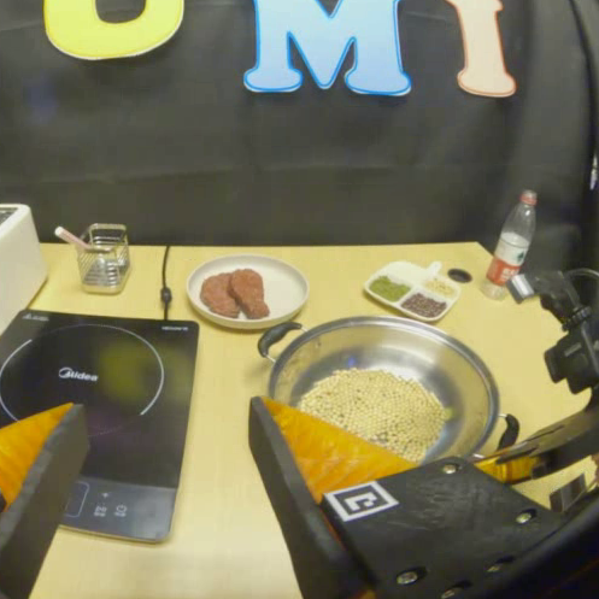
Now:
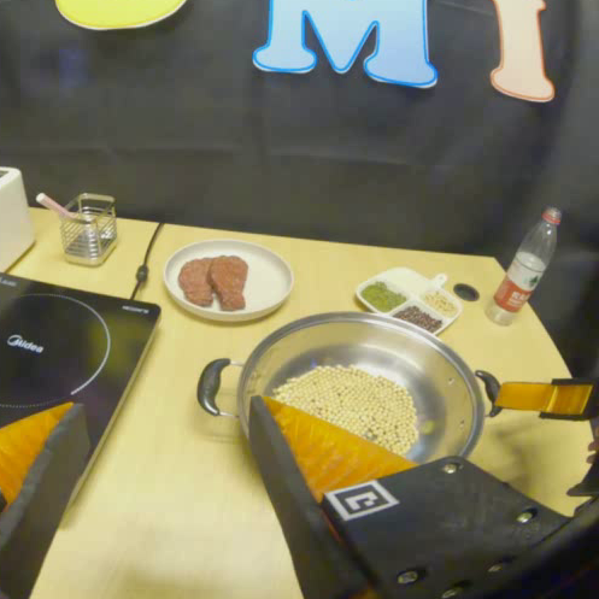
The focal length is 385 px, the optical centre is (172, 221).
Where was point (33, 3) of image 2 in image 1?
[22, 33]
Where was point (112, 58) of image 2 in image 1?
[106, 87]
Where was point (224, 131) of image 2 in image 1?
[221, 152]
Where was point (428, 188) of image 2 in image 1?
[412, 187]
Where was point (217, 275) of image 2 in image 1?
[237, 288]
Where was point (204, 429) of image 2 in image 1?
hidden
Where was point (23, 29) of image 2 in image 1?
[14, 61]
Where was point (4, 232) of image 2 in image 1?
[21, 268]
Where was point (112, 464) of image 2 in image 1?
[196, 475]
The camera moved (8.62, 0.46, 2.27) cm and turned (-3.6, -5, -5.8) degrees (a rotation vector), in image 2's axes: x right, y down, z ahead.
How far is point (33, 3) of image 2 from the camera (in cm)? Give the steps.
In image 1: (22, 33)
Lens distortion: too large to triangulate
Depth ≈ 67.8 cm
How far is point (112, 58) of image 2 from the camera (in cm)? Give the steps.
In image 1: (106, 87)
Lens distortion: too large to triangulate
Depth ≈ 71.7 cm
